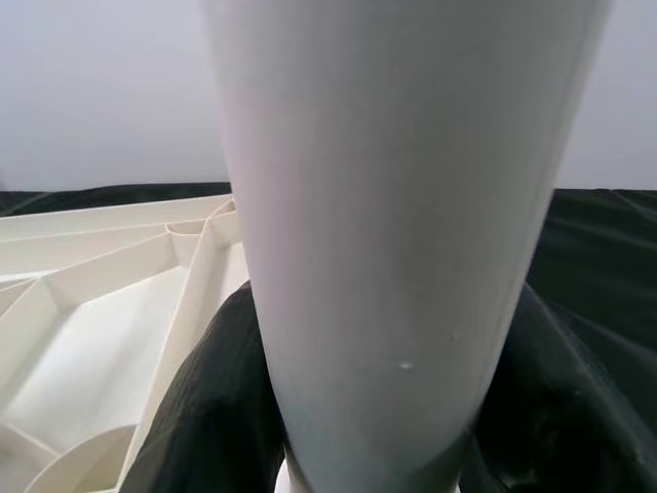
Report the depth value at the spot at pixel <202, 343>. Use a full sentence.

The depth of the spot at pixel <202, 343> is 2.5 in.

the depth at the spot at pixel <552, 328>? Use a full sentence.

From the viewpoint of this photo, the spot at pixel <552, 328> is 2.4 in away.

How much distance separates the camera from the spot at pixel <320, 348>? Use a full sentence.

The image puts the spot at pixel <320, 348> at a depth of 2.1 in.

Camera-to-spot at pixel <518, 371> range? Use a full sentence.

The camera sees the spot at pixel <518, 371> at a depth of 2.2 in.

